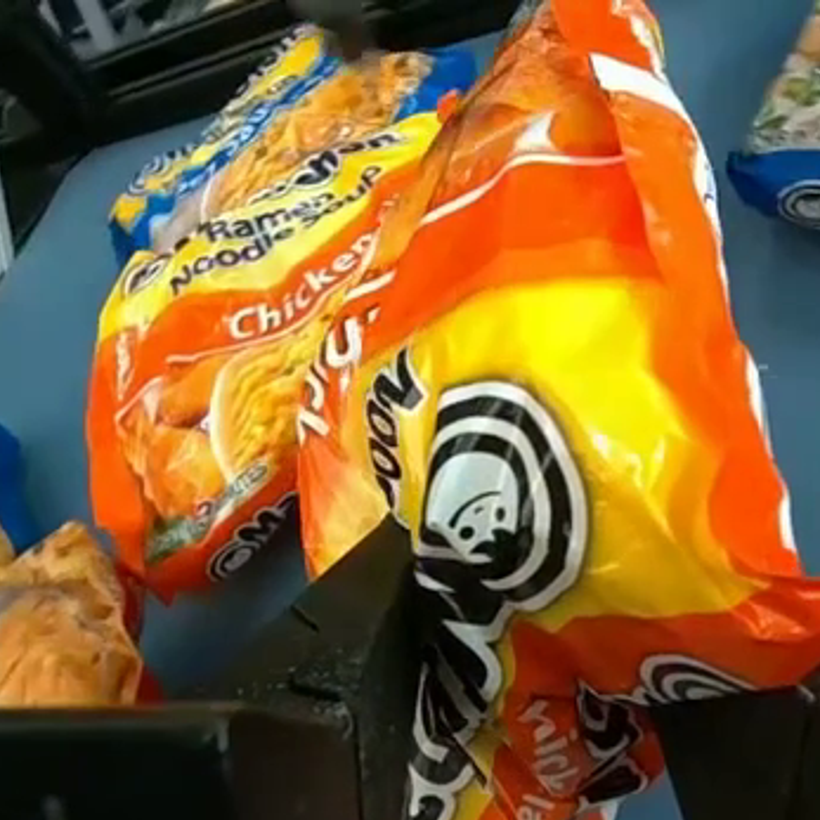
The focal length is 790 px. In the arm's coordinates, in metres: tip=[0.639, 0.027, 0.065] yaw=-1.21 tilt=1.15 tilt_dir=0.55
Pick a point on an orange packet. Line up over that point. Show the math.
Orange packet: pixel (544, 450)
Where the gripper would land: (537, 553)
Error right in the picture ~ 0.012 m
Error up in the picture ~ -0.013 m, after correcting for the viewing angle (in raw pixels, the point is above the landing spot)
Picture right, in the arm's axes = (cos(yaw), sin(yaw)) = (cos(-1.21), sin(-1.21)) = (0.353, -0.936)
Picture up, in the arm's axes = (-sin(yaw), cos(yaw)) = (0.936, 0.353)
Move = error right * picture right + error up * picture up = 0.012 * (0.353, -0.936) + (-0.013) * (0.936, 0.353) = (-0.008, -0.016) m
Target = tip + move = (0.639, 0.027) + (-0.008, -0.016) = (0.631, 0.011) m
Distance to move = sqrt((-0.008)**2 + (-0.016)**2) = 0.018 m
Lined up before moving (within 0.02 m)? 0.018 < 0.02, so yes
